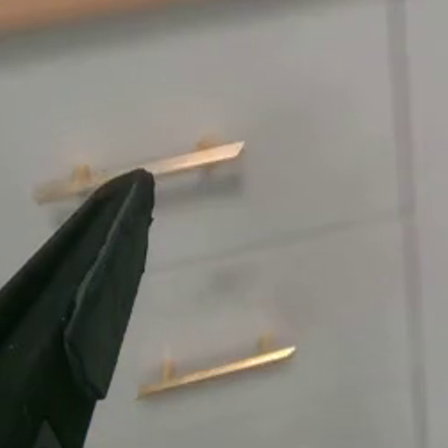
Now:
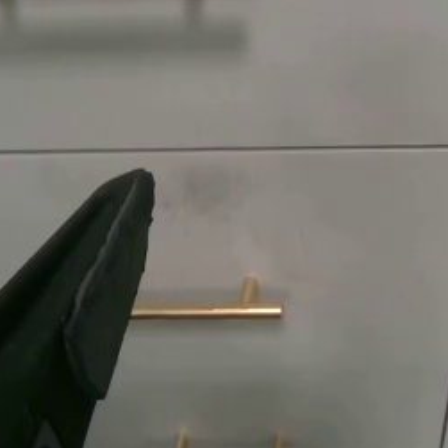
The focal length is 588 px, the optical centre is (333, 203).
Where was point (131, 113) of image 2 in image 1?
[175, 247]
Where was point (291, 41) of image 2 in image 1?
[269, 186]
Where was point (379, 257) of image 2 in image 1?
[341, 300]
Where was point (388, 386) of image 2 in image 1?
[363, 391]
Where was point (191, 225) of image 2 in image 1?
[217, 309]
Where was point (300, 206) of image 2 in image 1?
[286, 279]
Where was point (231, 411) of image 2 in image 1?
[255, 443]
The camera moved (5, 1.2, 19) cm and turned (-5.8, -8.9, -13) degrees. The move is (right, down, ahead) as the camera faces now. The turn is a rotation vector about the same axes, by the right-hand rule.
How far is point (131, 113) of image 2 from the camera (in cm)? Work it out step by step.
Match in image 1: (175, 247)
Lens distortion: small
With the camera's turn undone = (175, 247) rotated by (5.8, 8.9, 13) degrees = (270, 162)
Shift in x = 270 − 131 = 139 px
Pixels from centre = 270 − 333 = -63 px
Depth = (focal length × move right − pixels from centre × move ahead) / shift = (588 × 5 − (-63) × 19) / 139 = (2940 − (-1197)) / 139 = 4137 / 139 = 29.8 cm
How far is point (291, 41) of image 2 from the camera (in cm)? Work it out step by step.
Match in image 1: (269, 186)
Lens distortion: small
With the camera's turn undone = (269, 186) rotated by (5.8, 8.9, 13) degrees = (372, 123)
Shift in y = 123 − 41 = 82 px
Pixels from centre = 123 − 203 = -80 px
Depth = (focal length × move down − pixels from centre × move ahead) / shift = (588 × 1.2 − (-80) × 19) / 82 = (705.6 − (-1520)) / 82 = 2225.6 / 82 = 27.1 cm
